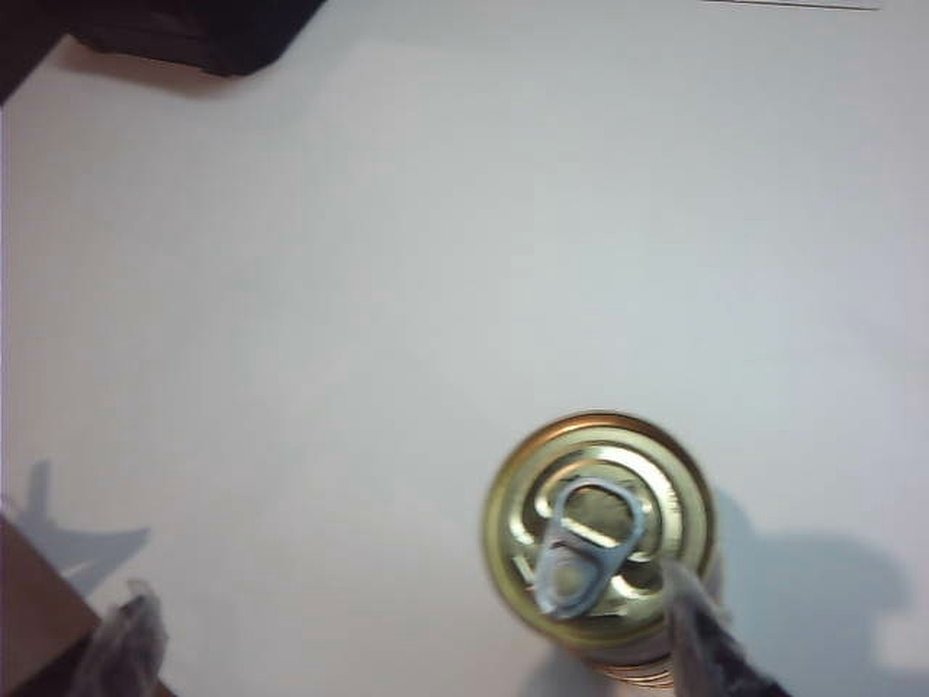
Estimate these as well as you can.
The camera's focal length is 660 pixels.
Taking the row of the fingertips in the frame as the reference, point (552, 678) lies below it.
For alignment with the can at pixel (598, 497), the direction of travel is right.
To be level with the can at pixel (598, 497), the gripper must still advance 55 millimeters.
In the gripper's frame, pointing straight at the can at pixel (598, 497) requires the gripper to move down.
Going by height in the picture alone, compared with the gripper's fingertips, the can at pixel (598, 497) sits higher.
